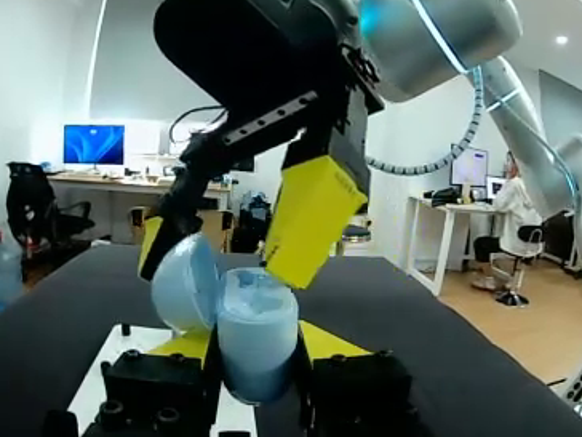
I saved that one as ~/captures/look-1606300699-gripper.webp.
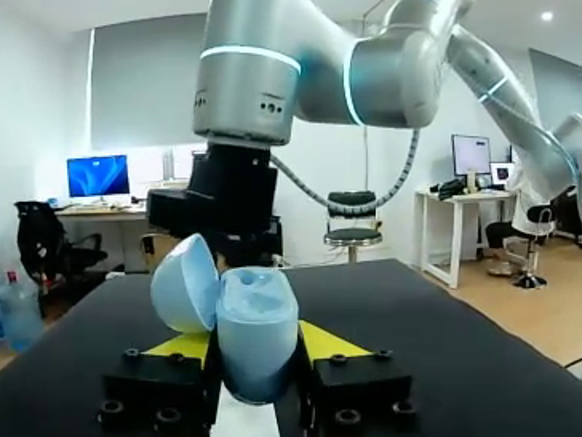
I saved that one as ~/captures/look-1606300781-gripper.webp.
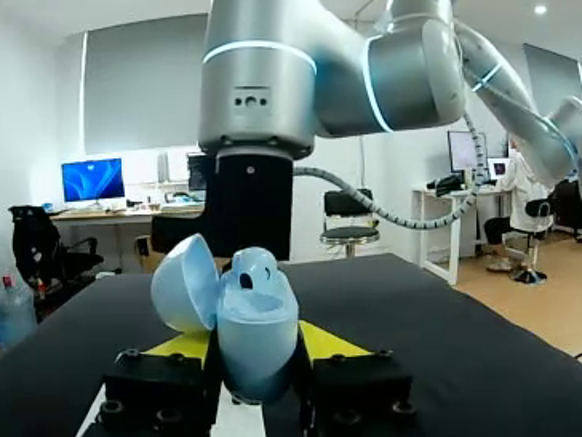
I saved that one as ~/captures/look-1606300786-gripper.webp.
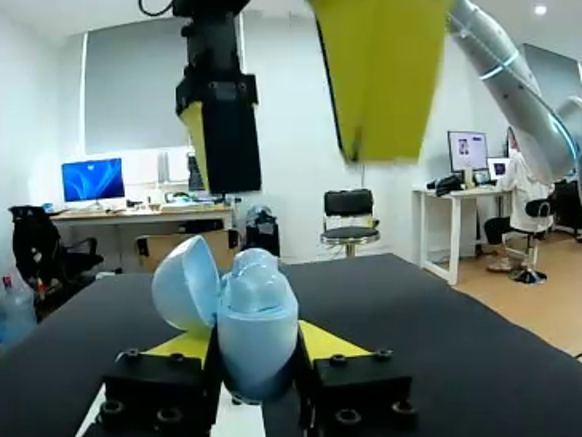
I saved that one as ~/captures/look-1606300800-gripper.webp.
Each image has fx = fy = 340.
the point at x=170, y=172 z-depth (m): 2.72
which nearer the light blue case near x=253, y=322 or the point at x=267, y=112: light blue case near x=253, y=322
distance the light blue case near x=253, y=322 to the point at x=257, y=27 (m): 3.09
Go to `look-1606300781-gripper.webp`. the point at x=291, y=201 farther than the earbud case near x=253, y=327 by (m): 2.73
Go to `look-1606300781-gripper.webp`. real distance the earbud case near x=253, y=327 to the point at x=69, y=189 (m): 2.95
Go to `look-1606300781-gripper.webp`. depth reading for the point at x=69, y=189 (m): 2.39
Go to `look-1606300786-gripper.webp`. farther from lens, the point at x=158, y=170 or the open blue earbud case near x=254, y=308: point at x=158, y=170
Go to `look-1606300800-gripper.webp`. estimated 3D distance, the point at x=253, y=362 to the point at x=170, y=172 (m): 2.85
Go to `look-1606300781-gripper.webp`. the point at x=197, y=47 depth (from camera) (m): 2.63
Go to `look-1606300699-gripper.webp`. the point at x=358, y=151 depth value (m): 0.12
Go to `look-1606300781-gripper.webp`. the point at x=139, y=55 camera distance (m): 2.58
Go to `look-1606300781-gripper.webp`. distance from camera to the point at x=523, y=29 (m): 2.55
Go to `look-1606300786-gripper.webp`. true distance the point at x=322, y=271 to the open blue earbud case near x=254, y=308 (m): 0.59
